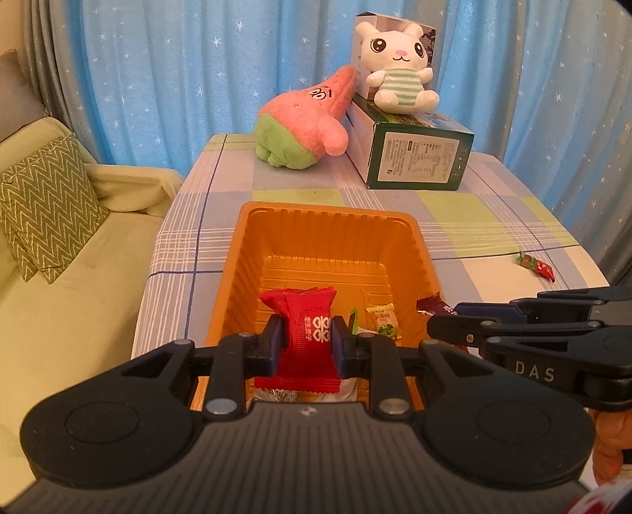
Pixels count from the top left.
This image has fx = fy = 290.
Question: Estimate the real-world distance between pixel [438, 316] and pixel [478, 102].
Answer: 827 millimetres

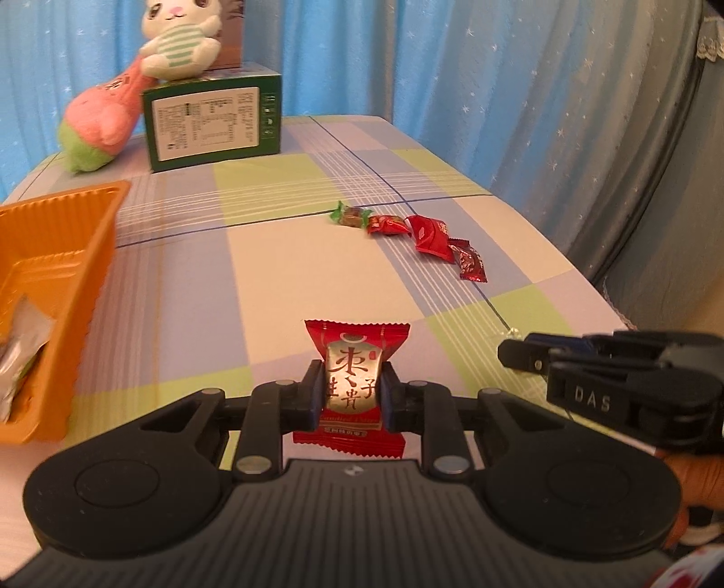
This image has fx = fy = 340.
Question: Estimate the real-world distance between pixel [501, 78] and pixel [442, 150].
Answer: 271 millimetres

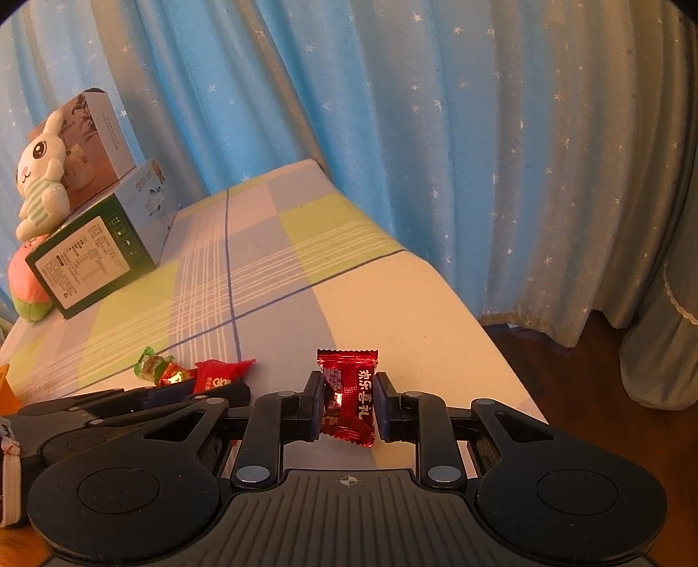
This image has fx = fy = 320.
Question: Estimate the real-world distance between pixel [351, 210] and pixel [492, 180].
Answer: 515 millimetres

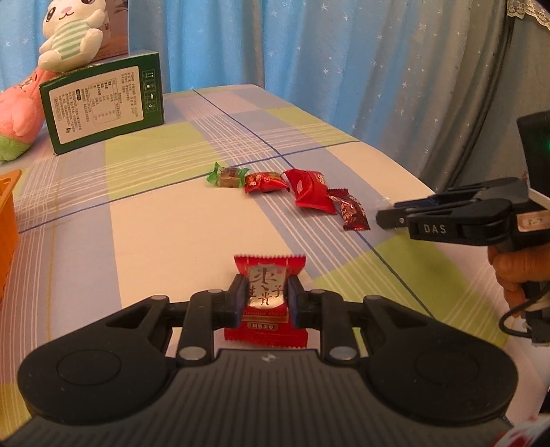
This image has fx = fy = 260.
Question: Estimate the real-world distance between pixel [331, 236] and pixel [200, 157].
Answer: 195 millimetres

